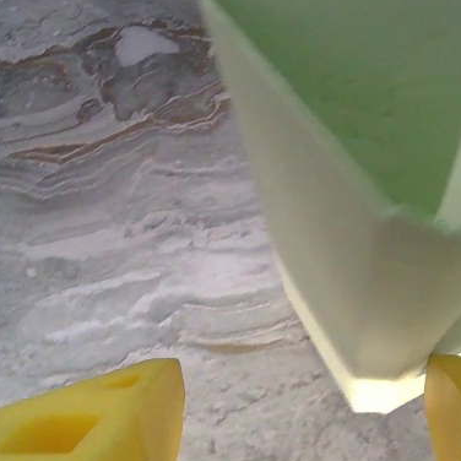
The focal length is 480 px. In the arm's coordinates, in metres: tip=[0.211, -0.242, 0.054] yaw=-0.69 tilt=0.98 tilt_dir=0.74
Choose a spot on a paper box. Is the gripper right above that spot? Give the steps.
Paper box: pixel (388, 226)
Spot straight below the gripper: (272, 409)
Error right in the picture ≈ -0.001 m
Error up in the picture ≈ 0.009 m
Picture right, in the arm's axes = (cos(yaw), sin(yaw)) = (cos(-0.69), sin(-0.69)) = (0.771, -0.637)
Picture up, in the arm's axes = (-sin(yaw), cos(yaw)) = (0.637, 0.771)
Move = error right * picture right + error up * picture up = -0.001 * (0.771, -0.637) + 0.009 * (0.637, 0.771) = (0.005, 0.008) m
New position = tip + move = (0.211, -0.242) + (0.005, 0.008) = (0.216, -0.234) m
Distance to move = sqrt(0.005^2 + 0.008^2) = 0.009 m
Lined up (within 0.02 m)? 0.009 < 0.02, so yes
